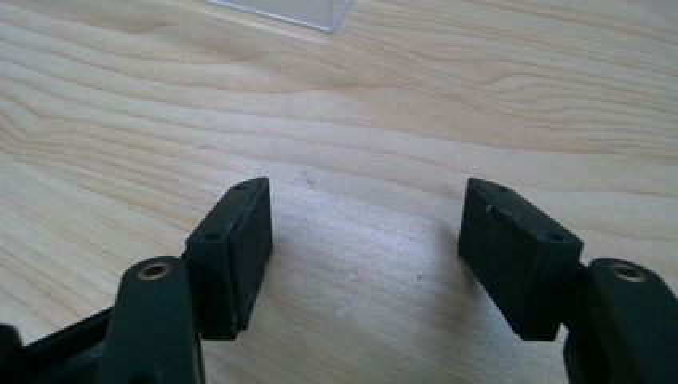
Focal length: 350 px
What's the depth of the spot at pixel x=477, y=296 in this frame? 10.3 centimetres
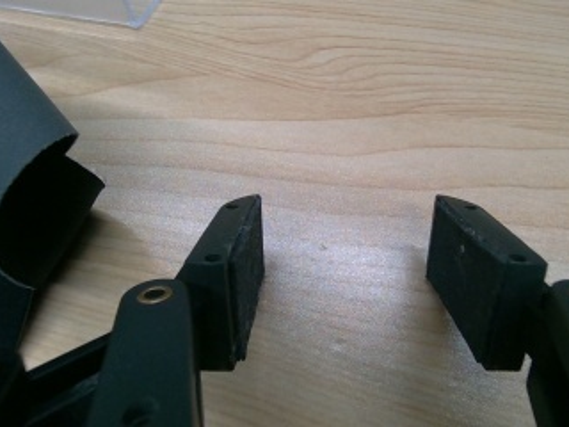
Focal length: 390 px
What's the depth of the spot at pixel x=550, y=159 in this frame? 12.5 centimetres
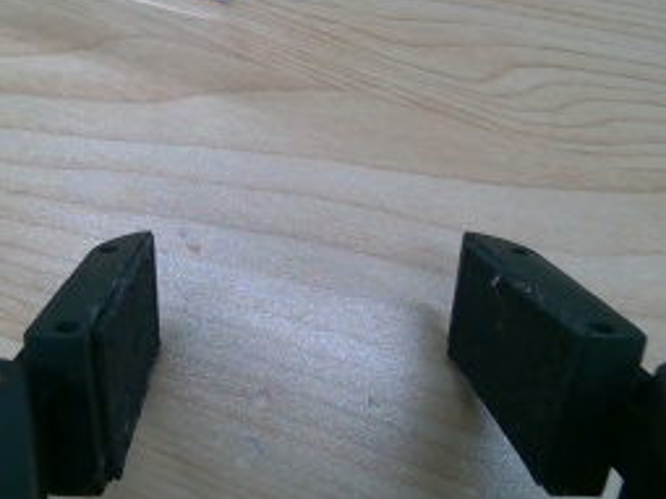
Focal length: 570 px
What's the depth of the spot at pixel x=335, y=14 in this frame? 15.8 centimetres
